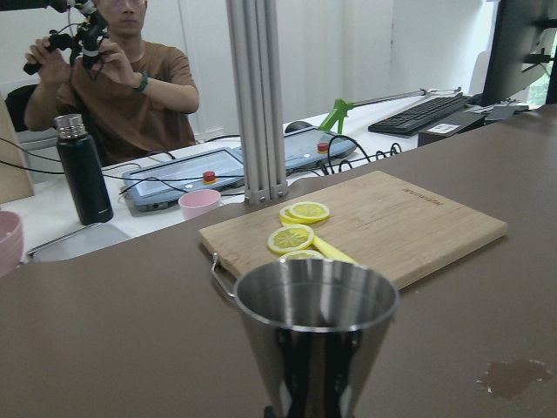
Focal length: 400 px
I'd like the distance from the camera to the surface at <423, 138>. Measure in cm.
103.2 cm.

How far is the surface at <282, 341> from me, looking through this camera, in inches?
7.0 in.

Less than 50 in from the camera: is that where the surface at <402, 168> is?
Yes.

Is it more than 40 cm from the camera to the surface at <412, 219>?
Yes.

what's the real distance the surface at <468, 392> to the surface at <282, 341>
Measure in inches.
8.9 in.

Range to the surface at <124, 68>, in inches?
44.7 in.

